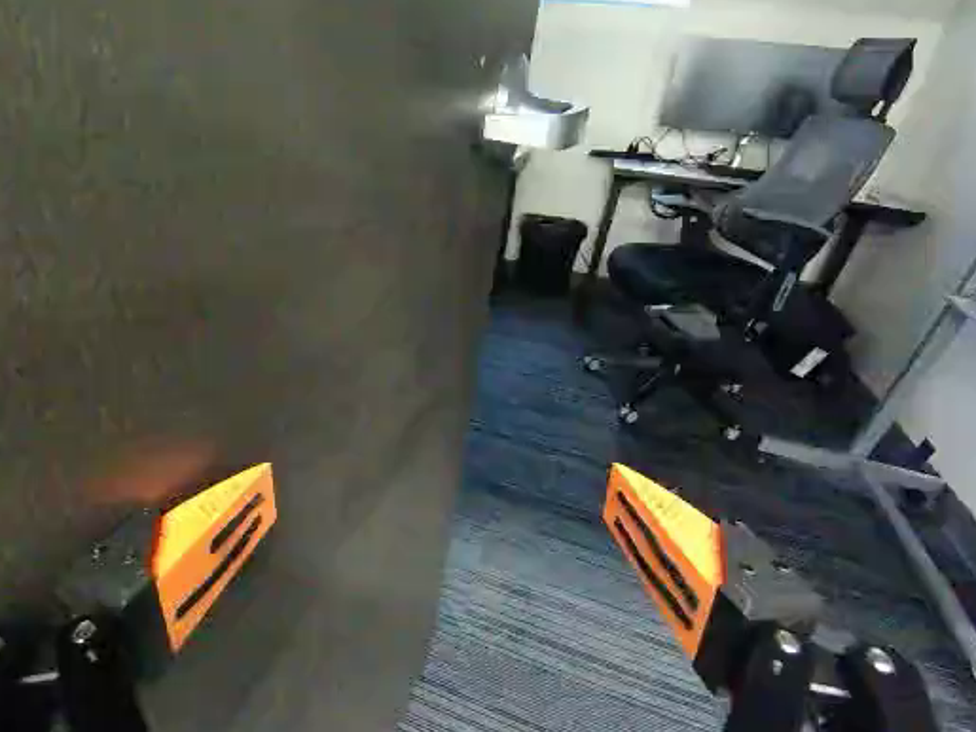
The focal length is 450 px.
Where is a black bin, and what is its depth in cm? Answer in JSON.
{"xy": [546, 253], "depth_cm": 259.5}
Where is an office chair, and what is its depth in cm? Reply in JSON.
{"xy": [751, 234], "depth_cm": 147.5}
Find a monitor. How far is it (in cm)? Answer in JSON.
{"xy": [732, 84], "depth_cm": 204.3}
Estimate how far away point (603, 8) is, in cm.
214.5
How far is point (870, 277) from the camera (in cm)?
202.3
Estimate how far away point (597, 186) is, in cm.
255.2
